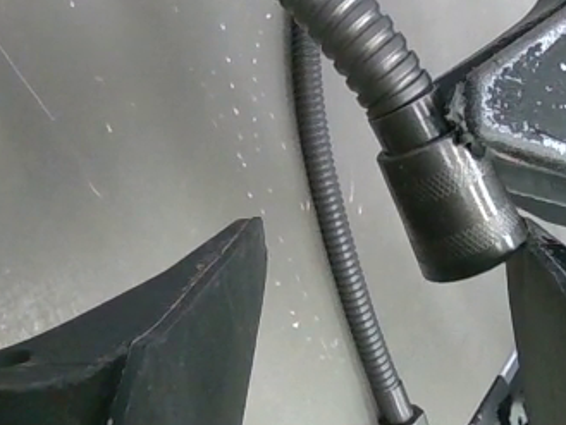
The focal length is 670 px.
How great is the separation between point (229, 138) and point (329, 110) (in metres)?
0.071

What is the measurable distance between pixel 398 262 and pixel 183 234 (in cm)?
14.6

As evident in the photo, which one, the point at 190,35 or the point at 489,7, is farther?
the point at 489,7

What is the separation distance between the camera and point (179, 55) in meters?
0.291

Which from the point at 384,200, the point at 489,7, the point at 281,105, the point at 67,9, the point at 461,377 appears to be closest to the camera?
the point at 67,9

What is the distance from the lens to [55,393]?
69 mm

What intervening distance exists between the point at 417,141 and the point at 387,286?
0.863ft

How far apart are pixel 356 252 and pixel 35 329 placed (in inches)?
6.70

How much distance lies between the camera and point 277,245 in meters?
0.320

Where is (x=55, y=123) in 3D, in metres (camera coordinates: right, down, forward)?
(-0.080, -0.033, 0.251)

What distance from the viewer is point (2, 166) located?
0.238 meters

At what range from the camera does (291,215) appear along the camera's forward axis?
1.074 ft

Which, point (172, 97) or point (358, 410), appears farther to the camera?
point (358, 410)

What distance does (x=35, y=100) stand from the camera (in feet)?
0.809

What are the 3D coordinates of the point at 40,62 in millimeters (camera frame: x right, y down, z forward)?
(-86, -54, 249)

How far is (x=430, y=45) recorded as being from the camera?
0.430 metres

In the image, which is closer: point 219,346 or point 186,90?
point 219,346

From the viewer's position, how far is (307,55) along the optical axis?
332mm

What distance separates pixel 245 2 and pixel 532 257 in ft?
0.795

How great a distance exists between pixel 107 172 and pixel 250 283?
140mm

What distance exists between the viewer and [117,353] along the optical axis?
0.085 metres

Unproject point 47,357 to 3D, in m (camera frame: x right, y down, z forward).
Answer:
(-0.027, 0.017, 0.085)

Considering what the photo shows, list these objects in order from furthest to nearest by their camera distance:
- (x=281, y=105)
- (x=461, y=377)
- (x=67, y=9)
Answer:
(x=461, y=377) > (x=281, y=105) > (x=67, y=9)
